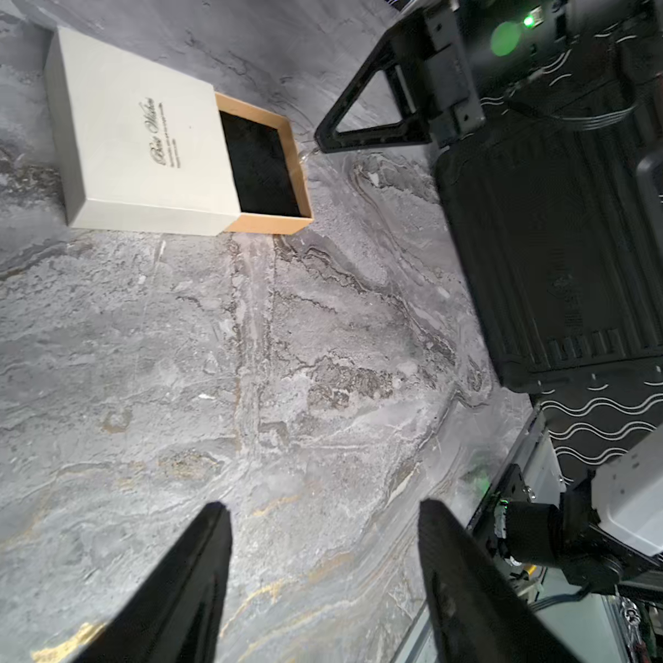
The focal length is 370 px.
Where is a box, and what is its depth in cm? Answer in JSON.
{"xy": [156, 173], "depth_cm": 21.1}
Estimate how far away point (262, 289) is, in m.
0.294
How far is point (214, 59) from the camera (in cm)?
31.2
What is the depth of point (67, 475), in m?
0.181
